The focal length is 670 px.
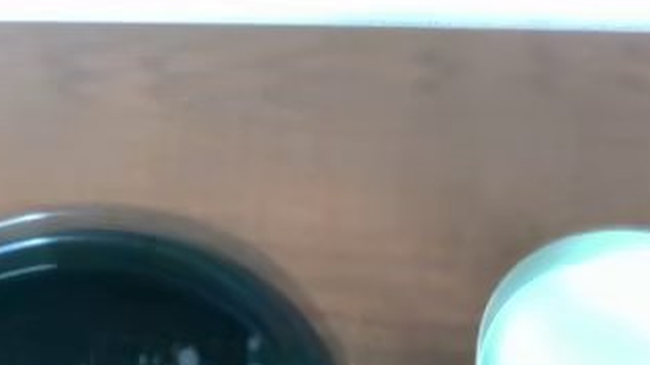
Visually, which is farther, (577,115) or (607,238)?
(577,115)

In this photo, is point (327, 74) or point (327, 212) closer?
point (327, 212)

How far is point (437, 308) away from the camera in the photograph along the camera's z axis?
408 millimetres

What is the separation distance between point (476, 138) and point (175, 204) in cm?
22.8

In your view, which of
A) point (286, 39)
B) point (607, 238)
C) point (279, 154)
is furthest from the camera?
point (286, 39)

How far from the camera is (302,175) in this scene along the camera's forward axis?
488mm

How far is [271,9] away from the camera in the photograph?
0.636 meters

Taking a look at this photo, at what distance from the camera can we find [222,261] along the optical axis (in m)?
0.429

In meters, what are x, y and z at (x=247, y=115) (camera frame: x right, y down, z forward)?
(-0.062, -0.053, 0.534)

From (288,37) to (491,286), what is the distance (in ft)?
0.981

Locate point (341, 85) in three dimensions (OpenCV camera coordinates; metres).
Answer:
(0.013, -0.080, 0.554)

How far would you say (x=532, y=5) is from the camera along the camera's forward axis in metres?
0.614

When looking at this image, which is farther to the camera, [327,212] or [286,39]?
[286,39]

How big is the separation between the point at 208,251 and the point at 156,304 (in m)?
0.049

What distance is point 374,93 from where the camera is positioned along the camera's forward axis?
0.544 m

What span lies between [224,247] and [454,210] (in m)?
0.159

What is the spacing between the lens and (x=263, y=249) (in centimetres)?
44.4

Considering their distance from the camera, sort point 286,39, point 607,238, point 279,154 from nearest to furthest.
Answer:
point 607,238 < point 279,154 < point 286,39

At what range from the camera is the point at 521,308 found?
15.19 inches

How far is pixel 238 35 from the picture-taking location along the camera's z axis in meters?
0.605

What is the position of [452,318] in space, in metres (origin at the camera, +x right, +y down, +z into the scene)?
(0.077, 0.083, 0.402)

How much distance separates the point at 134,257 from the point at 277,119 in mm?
161
